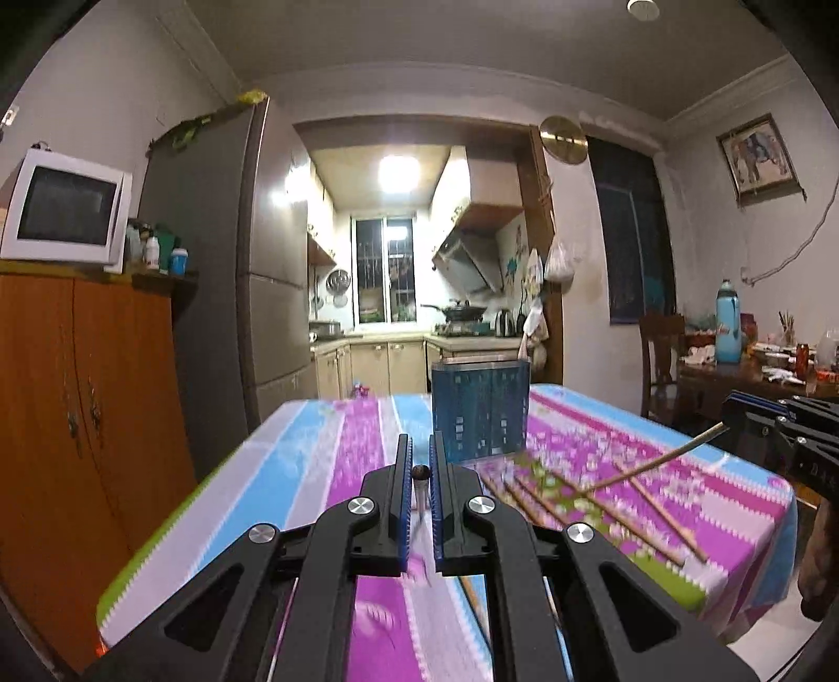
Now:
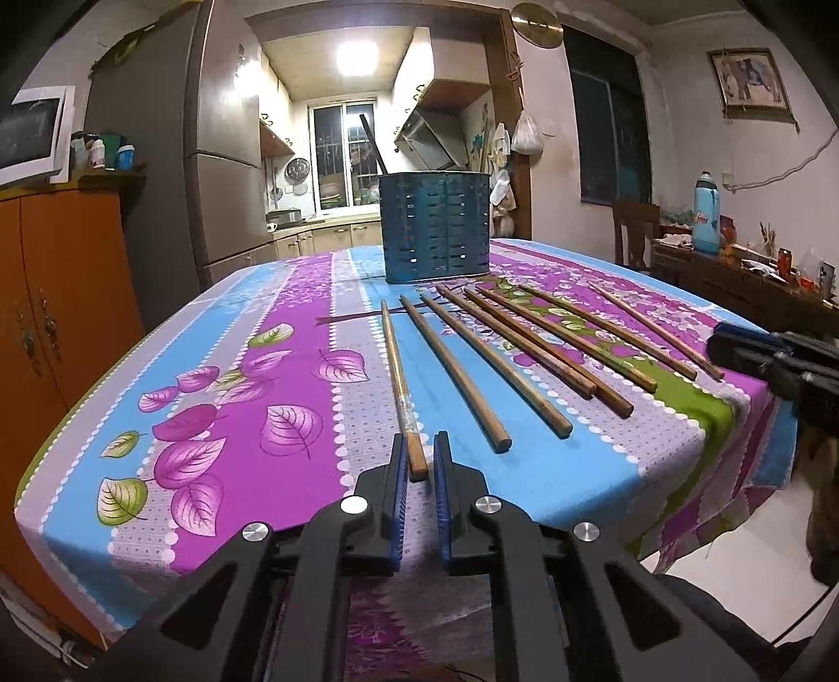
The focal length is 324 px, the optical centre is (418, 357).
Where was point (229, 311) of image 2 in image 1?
[289, 473]
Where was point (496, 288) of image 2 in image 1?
[531, 474]
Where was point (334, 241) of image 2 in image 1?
[371, 358]
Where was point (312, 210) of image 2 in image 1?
[351, 323]
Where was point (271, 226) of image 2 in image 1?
[311, 336]
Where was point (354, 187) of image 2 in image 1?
[392, 303]
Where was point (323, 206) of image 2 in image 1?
[361, 320]
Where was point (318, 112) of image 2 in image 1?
[360, 223]
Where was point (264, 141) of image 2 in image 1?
[310, 254]
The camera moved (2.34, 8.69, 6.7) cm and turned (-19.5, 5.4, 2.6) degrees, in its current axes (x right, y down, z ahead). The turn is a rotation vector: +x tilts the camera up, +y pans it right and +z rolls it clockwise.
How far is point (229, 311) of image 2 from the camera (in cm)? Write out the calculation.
In image 1: (289, 473)
Lens distortion: too large to triangulate
Estimated depth ≈ 36.1 cm
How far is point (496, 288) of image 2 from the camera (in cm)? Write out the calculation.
In image 1: (531, 474)
Lens distortion: too large to triangulate
Estimated depth ≈ 36.0 cm
